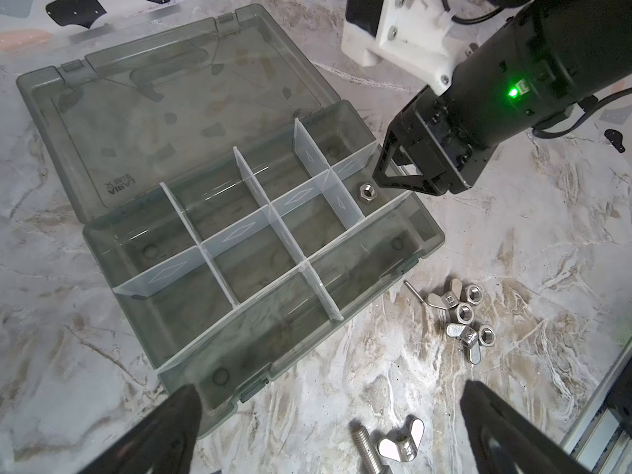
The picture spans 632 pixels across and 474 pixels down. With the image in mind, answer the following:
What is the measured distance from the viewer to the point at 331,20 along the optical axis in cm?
42.6

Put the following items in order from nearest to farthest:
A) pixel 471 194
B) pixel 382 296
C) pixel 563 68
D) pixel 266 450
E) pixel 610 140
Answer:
1. pixel 563 68
2. pixel 266 450
3. pixel 382 296
4. pixel 471 194
5. pixel 610 140

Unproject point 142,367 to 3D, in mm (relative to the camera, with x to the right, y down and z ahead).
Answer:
(-164, 117, 263)

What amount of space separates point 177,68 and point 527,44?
0.381m

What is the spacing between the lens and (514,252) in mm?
351

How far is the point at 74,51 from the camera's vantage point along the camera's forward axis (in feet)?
1.175

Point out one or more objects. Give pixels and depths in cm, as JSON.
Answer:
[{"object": "marbled grey tabletop", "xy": [533, 246], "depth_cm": 35.7}]

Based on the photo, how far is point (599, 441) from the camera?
0.955 feet

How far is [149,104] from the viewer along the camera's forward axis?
0.344 meters

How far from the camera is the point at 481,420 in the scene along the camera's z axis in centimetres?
7.6

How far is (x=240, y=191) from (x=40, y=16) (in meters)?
0.310

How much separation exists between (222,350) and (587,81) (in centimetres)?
32.4

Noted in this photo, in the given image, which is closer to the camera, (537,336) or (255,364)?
(255,364)

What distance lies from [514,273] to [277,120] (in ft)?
1.212

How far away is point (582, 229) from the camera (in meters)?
0.377

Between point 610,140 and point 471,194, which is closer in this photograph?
point 471,194

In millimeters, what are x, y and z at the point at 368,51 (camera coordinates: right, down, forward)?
(39, -125, 196)

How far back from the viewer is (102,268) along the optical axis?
0.780 ft
